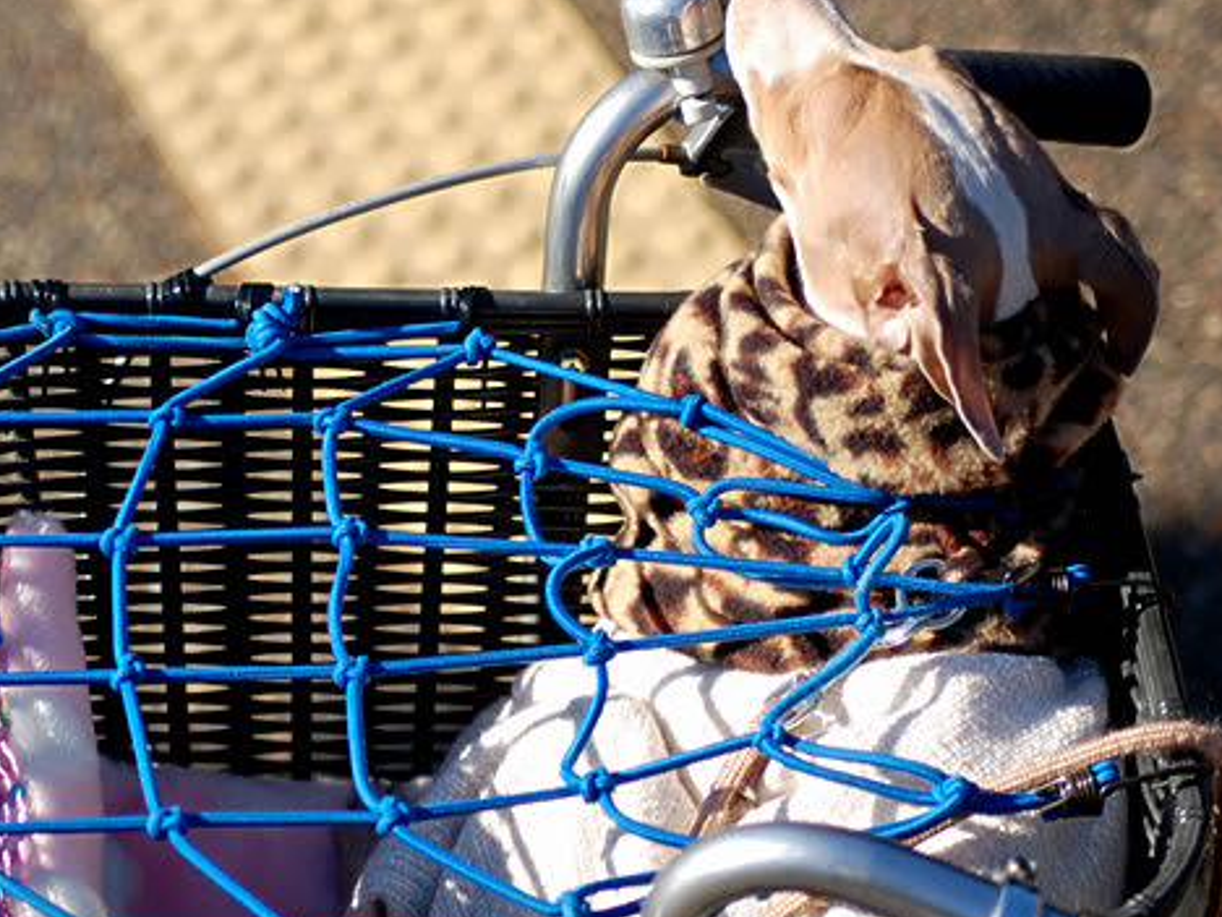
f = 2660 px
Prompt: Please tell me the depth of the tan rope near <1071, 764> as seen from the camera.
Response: 69.6 centimeters from the camera.

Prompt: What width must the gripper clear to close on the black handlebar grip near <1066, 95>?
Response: Around 2.6 centimeters, I'd say.

